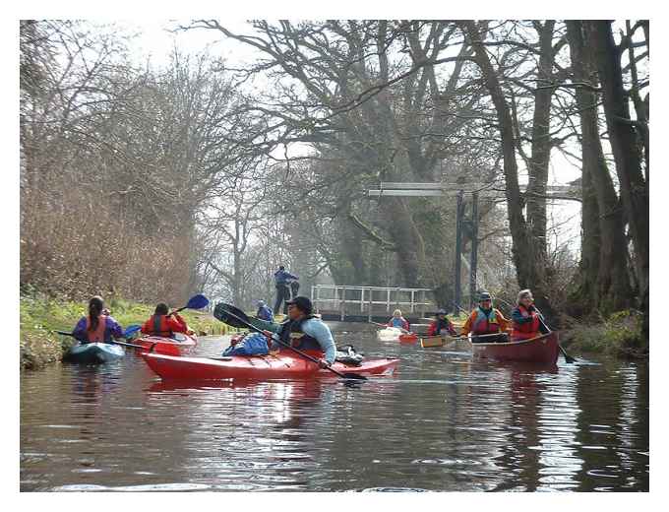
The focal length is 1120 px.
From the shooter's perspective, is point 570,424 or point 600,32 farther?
point 600,32

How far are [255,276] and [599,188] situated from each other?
1954 inches

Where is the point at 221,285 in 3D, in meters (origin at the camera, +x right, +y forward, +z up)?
(-7.81, 77.38, -2.01)

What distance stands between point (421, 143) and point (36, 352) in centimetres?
2446

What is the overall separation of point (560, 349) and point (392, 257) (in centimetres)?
2861

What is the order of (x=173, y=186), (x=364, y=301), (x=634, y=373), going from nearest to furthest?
(x=634, y=373), (x=173, y=186), (x=364, y=301)

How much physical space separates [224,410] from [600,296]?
12.6 metres

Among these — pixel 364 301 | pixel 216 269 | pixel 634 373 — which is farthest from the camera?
pixel 216 269

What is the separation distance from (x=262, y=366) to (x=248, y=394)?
52.5 inches

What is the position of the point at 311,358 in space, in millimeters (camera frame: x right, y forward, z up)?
(-294, 14164, -1305)

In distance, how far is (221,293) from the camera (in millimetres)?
71500

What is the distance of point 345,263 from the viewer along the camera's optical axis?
49.2m

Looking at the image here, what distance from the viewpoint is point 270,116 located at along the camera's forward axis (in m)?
32.9

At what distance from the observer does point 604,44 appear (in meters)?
17.7

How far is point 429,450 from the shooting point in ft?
28.5

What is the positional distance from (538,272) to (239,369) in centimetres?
1297

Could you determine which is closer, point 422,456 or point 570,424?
point 422,456

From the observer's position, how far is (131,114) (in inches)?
839

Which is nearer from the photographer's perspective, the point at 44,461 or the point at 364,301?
the point at 44,461

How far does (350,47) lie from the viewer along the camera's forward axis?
2861 cm

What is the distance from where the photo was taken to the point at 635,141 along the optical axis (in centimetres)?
1803

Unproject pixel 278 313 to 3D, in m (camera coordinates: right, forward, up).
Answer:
(-1.85, 37.09, -1.91)

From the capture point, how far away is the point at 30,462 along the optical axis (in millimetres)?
7746
